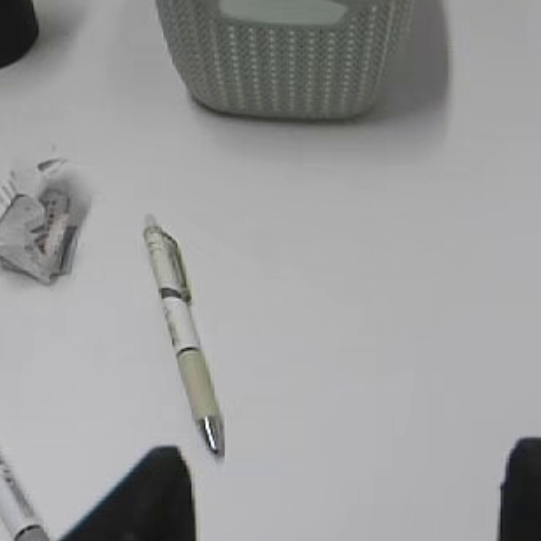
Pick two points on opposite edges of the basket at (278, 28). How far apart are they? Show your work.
True span ≈ 13.2 cm
Edges: (164, 30), (408, 30)
Span in the image = 408 - 164 = 244 px
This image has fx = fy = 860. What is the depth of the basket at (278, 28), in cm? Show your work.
Distance from the camera = focal length * true span / span in the image = 860 * 13.2 / 244 = 46.5 cm
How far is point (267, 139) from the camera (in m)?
0.504
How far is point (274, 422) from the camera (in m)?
0.391
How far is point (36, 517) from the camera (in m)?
0.354
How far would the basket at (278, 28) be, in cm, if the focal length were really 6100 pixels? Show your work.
Distance from the camera = focal length * true span / span in the image = 6100 * 13.2 / 244 = 330.0 cm
